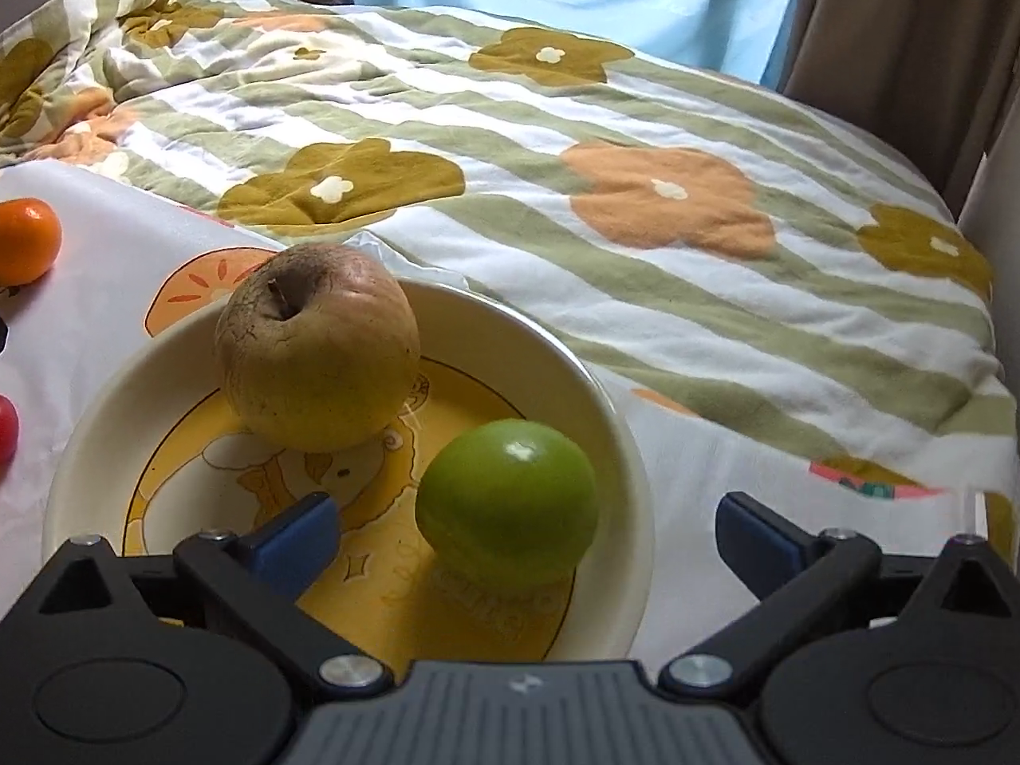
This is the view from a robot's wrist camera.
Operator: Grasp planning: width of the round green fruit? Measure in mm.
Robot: 52
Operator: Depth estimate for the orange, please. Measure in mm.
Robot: 242
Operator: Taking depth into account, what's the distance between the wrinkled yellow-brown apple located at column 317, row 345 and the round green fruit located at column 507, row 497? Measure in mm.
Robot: 72
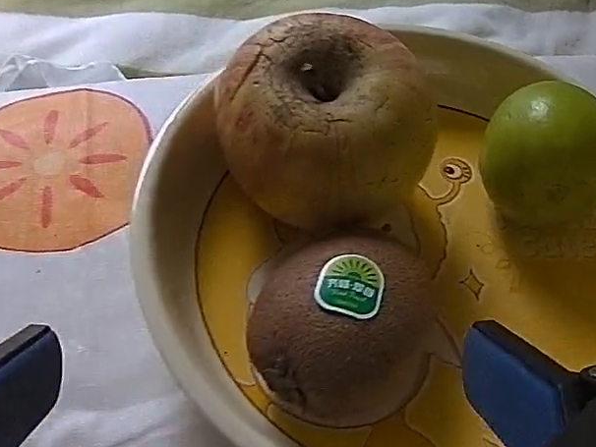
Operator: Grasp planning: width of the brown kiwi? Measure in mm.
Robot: 57
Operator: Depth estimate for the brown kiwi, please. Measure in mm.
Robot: 195
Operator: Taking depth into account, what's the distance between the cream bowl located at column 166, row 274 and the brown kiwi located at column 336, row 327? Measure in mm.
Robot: 57
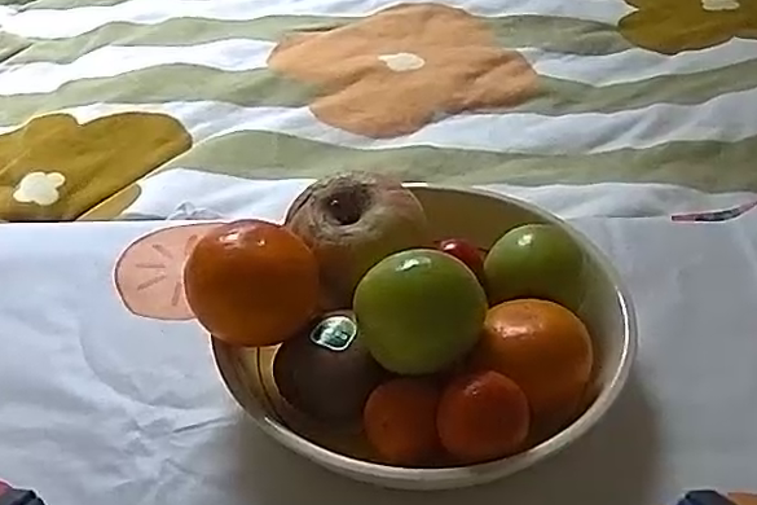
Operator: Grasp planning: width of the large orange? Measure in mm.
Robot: 62
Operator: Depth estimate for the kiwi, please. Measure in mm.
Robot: 429
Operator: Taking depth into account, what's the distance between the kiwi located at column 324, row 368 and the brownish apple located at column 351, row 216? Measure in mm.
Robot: 86
